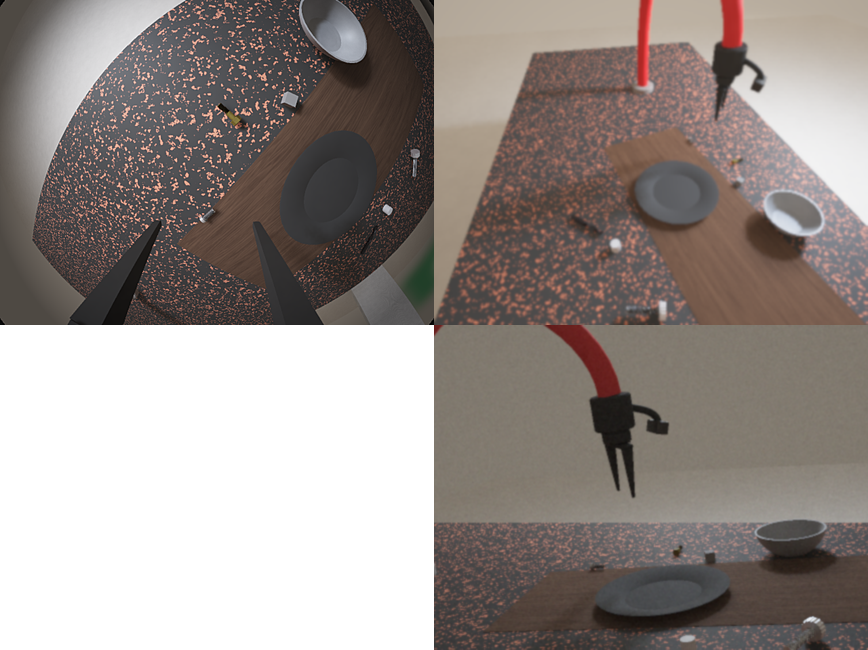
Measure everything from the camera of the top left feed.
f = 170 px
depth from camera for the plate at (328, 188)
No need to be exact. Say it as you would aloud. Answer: Nine inches.
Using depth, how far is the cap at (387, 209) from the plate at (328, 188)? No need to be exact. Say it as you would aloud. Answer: Nine inches.
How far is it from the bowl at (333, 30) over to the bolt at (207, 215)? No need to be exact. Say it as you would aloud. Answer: Fifteen inches.
